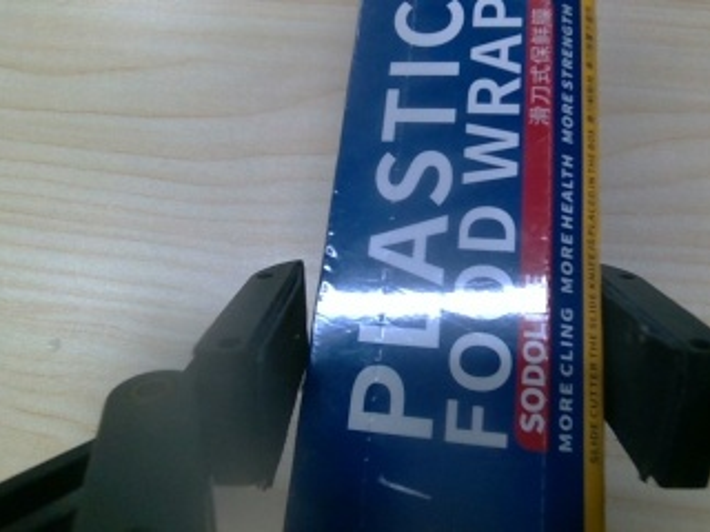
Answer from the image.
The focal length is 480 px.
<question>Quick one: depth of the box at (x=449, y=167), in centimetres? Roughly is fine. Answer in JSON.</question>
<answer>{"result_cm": 9}</answer>
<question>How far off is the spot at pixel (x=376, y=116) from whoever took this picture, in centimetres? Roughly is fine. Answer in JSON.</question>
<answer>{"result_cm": 9}</answer>
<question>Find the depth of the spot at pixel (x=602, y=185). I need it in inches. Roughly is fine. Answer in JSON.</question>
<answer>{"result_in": 5}</answer>
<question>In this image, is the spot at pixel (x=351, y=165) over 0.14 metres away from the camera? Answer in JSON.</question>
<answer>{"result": false}</answer>
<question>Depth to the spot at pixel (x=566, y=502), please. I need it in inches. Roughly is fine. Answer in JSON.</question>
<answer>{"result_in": 3}</answer>
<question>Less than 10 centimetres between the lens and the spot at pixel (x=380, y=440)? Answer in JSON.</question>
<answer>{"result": true}</answer>
